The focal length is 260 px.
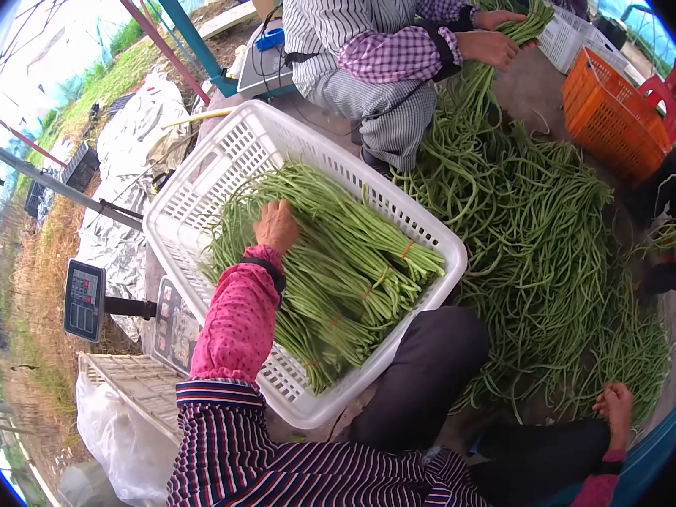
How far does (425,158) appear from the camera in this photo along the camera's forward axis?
2.179 feet

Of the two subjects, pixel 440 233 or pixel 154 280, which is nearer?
pixel 440 233

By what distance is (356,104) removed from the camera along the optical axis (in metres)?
0.49

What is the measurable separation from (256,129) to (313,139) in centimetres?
23.7

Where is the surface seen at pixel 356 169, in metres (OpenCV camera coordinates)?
(0.035, -0.154, 0.464)

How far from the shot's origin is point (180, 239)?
63.1cm

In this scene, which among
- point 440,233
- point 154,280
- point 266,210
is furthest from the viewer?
point 154,280

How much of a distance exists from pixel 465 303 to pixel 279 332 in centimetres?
47.6

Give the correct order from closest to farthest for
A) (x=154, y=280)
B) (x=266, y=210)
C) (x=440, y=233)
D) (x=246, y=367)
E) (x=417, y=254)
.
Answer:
1. (x=246, y=367)
2. (x=440, y=233)
3. (x=417, y=254)
4. (x=266, y=210)
5. (x=154, y=280)

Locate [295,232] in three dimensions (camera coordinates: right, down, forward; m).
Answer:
(-0.082, -0.040, 0.494)

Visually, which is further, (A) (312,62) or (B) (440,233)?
(A) (312,62)

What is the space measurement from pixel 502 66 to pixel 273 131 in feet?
1.85

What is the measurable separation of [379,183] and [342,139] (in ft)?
1.49

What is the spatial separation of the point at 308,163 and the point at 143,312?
759 millimetres

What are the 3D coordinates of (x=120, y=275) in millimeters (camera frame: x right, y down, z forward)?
(-1533, 169, 1356)

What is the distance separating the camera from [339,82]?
50.0 centimetres

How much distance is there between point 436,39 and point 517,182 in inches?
19.02

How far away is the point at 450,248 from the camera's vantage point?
40.8 cm

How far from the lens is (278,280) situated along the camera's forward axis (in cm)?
43.3

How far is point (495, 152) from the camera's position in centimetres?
67.4

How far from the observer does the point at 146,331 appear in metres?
0.83

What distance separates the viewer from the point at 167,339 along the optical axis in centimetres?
70.1
